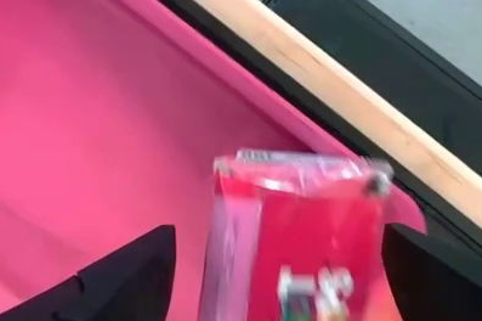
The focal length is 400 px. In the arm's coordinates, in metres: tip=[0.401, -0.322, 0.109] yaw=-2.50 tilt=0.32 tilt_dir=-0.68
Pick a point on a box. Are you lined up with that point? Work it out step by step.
Box: pixel (305, 264)
Going straight down, the gripper lands at: (288, 245)
Error right in the picture ~ 0.004 m
Error up in the picture ~ 0.000 m
Picture right, in the arm's axes = (cos(yaw), sin(yaw)) = (cos(-2.50), sin(-2.50)) = (-0.801, -0.598)
Picture up, in the arm's axes = (-sin(yaw), cos(yaw)) = (0.598, -0.801)
Move = error right * picture right + error up * picture up = 0.004 * (-0.801, -0.598) + 0.000 * (0.598, -0.801) = (-0.003, -0.002) m
Goal = tip + move = (0.401, -0.322) + (-0.003, -0.002) = (0.398, -0.324) m
Length of the move = sqrt((-0.003)**2 + (-0.002)**2) = 0.004 m
Lined up (within 0.02 m)? 0.004 < 0.02, so yes
